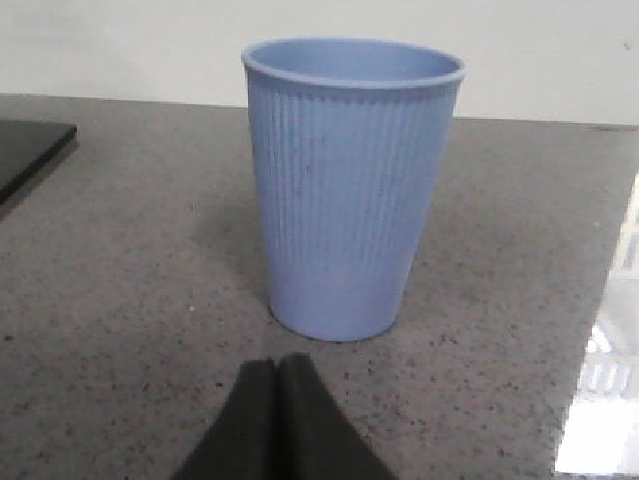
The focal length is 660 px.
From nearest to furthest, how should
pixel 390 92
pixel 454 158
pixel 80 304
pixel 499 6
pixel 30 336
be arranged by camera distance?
1. pixel 390 92
2. pixel 30 336
3. pixel 80 304
4. pixel 454 158
5. pixel 499 6

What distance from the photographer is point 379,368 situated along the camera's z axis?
258mm

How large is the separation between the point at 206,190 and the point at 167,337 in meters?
0.16

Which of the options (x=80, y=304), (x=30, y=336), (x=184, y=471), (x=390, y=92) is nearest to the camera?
(x=184, y=471)

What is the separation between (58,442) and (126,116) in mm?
365

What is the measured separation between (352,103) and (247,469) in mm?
157

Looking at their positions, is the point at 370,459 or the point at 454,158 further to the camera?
the point at 454,158

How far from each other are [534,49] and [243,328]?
404 millimetres

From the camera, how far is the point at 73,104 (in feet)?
1.80

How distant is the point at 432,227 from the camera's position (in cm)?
38.1

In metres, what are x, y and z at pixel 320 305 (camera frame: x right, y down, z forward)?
(0.000, 0.026, 0.261)

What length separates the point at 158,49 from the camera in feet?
1.82

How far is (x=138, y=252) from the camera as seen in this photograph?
327 mm

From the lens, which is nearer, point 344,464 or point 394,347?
point 344,464

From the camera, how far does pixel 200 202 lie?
38.8 cm

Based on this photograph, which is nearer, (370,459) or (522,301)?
(370,459)

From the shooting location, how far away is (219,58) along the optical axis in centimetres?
56.0

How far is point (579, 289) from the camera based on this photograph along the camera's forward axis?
1.082 feet

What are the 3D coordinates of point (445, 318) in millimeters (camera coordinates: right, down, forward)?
(54, 34, 294)

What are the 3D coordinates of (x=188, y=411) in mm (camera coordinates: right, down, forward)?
(-45, 59, 227)

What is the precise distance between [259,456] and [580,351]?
0.23 meters

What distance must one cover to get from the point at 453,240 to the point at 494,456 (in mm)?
160

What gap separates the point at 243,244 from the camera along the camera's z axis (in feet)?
1.12
